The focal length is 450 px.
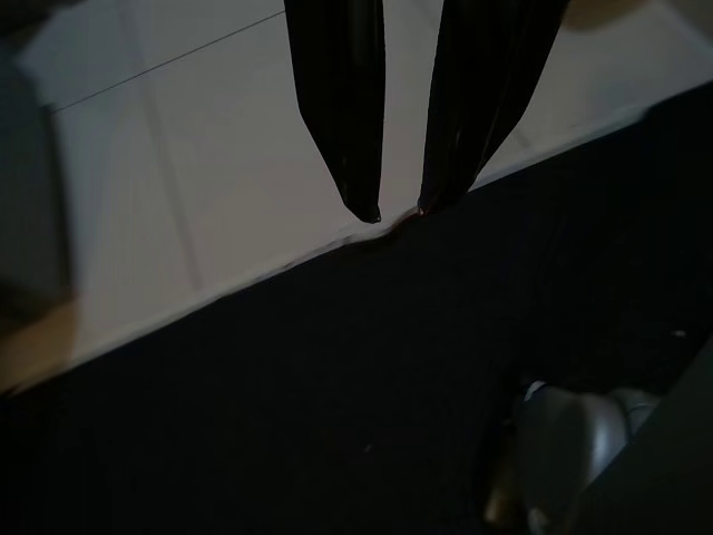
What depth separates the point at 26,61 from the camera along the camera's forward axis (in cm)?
83.0

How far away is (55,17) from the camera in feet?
2.763

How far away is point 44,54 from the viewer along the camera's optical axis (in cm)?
83.6

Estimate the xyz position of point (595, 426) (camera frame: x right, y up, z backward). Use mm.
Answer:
(147, -101, -276)

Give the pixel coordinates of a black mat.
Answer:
(335,379)

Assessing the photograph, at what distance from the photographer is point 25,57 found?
0.831 m

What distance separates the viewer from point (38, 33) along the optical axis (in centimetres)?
83.8

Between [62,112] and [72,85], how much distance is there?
0.053 m

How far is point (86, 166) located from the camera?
81.7cm

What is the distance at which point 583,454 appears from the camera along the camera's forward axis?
0.877ft

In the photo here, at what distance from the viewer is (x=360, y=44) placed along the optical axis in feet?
0.213

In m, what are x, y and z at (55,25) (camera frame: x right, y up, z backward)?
(-0.563, 0.442, -0.841)
